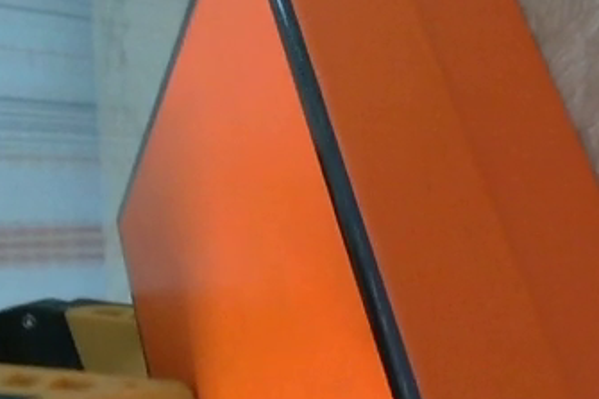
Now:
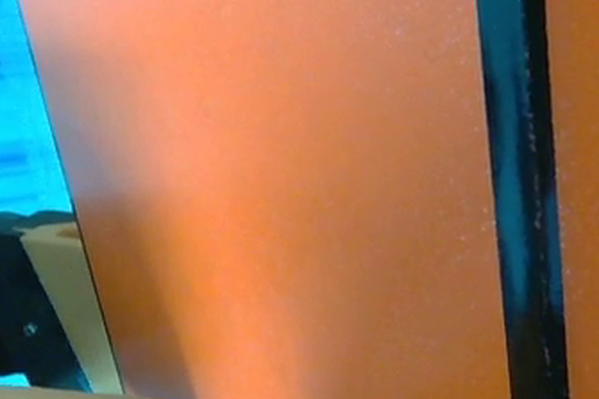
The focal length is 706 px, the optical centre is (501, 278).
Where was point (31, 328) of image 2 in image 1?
out of view
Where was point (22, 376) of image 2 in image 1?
out of view
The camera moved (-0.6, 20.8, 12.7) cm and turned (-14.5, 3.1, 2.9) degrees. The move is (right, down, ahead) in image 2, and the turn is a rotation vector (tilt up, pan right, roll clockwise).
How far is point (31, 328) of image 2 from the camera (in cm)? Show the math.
Match in image 1: out of view, so can't triangulate
Depth ≈ 19.3 cm
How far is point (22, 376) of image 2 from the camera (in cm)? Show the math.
Match in image 1: out of view, so can't triangulate
Depth ≈ 20.1 cm
